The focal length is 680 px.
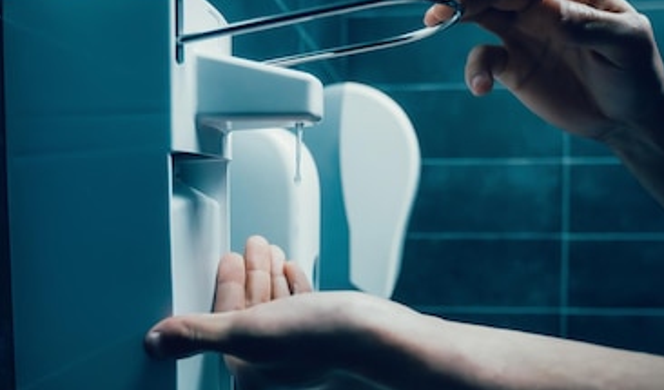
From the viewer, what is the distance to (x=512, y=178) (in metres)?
2.02

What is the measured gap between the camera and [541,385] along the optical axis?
19.8 inches

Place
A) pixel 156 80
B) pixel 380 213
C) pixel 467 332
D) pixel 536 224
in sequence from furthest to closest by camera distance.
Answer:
1. pixel 536 224
2. pixel 380 213
3. pixel 467 332
4. pixel 156 80

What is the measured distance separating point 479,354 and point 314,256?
0.33 metres

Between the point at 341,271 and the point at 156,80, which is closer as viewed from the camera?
the point at 156,80

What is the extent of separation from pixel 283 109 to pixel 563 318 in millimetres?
1737

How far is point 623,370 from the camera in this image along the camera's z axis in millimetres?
520

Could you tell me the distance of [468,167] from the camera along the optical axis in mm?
2045

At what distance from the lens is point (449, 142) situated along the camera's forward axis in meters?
2.06

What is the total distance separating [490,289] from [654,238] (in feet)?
1.62

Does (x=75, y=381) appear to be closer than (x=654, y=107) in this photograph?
Yes

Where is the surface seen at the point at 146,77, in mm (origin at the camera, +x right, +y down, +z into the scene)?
(-116, -73, 432)

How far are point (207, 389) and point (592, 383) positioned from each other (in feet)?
0.96

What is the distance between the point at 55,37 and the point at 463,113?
1711 mm

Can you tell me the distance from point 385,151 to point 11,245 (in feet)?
2.39

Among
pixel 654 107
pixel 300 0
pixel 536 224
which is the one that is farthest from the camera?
pixel 536 224

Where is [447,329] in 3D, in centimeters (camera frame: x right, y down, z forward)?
(9, 10, 50)

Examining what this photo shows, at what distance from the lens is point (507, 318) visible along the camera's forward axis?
2.02 m

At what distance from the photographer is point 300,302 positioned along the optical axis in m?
0.47

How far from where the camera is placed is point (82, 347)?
1.46 ft

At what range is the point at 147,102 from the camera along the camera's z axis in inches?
17.0

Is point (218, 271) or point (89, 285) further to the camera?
point (218, 271)

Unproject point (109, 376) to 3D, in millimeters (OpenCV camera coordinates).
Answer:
(-145, 119, 442)
